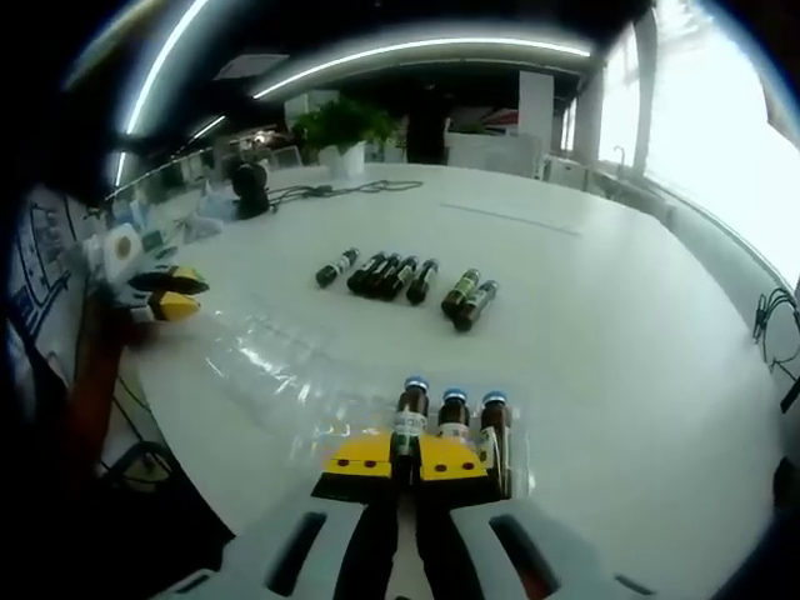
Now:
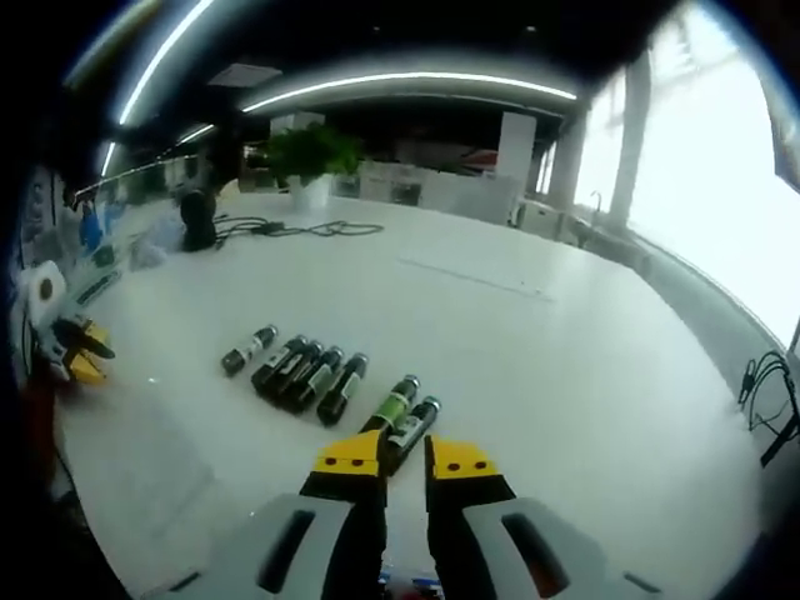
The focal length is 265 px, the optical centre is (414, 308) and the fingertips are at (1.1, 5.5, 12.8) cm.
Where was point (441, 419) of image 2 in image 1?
[499, 297]
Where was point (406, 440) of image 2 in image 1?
[478, 303]
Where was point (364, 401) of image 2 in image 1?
[440, 287]
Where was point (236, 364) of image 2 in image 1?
[330, 275]
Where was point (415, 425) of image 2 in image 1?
[482, 295]
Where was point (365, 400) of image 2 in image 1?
[441, 286]
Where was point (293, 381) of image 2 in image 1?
[384, 278]
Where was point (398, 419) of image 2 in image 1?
[469, 292]
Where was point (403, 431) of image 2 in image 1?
[474, 298]
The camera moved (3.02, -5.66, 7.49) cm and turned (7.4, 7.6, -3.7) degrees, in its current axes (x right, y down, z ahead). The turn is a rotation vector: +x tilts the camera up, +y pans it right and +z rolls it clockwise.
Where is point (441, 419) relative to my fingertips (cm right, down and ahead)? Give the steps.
Match in image 1: (499, 297)
Lens distortion: too large to triangulate
Estimated depth: about 19.1 cm
Right of the camera: about 2.1 cm
Down from the camera: about 8.6 cm
From the fingertips = (right, down, depth) - fingertips = (2.1, 8.6, 19.1) - (1.1, 5.5, 12.8) = (1.0, 3.1, 6.3) cm
Would closing now pinch that exact spot? no
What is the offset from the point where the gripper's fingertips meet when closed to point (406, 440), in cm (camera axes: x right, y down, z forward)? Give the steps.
Match in image 1: (478, 303)
Lens distortion: too large to triangulate
Estimated depth: about 15.4 cm
Right of the camera: about -0.5 cm
Down from the camera: about 8.5 cm
From the fingertips = (right, down, depth) - fingertips = (-0.5, 8.5, 15.4) - (1.1, 5.5, 12.8) = (-1.6, 3.0, 2.6) cm
Would closing now pinch that exact spot? no
